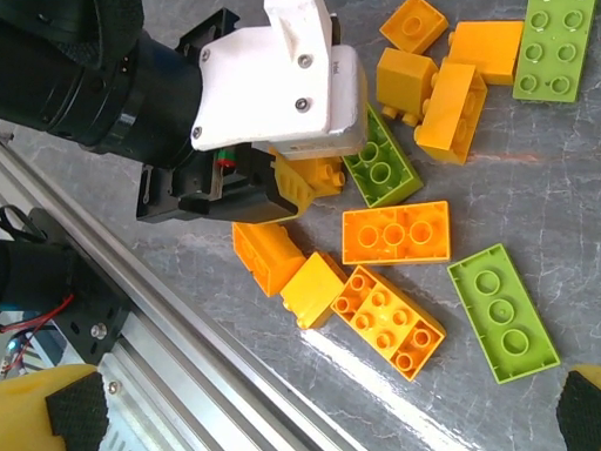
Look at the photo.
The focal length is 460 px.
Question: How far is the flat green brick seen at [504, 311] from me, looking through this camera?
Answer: That's 23.0 centimeters.

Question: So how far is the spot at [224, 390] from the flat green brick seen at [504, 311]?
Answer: 20.5 centimeters or so.

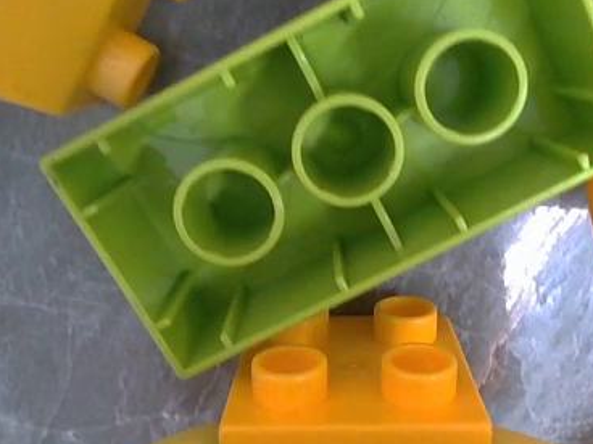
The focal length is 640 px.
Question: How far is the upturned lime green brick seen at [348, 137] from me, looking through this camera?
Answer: That's 8.5 centimeters.

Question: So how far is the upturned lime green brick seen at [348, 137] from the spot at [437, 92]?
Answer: 1.4 centimeters or so.

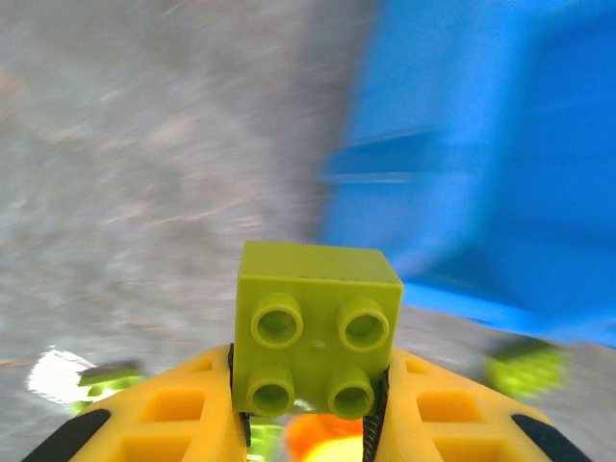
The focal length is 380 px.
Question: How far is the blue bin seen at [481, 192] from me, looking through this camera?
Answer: That's 27.9 centimeters.

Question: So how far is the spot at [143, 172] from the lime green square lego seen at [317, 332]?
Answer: 15.8 centimeters or so.

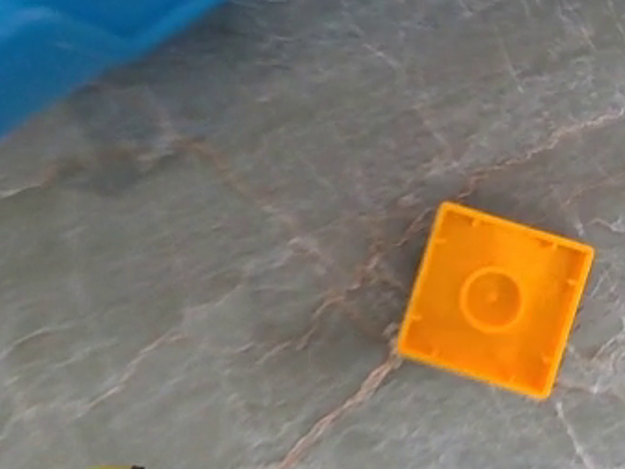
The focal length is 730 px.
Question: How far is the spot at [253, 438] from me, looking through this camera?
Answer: That's 16.3 centimeters.

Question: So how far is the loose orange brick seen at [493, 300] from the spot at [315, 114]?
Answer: 5.6 centimeters or so.

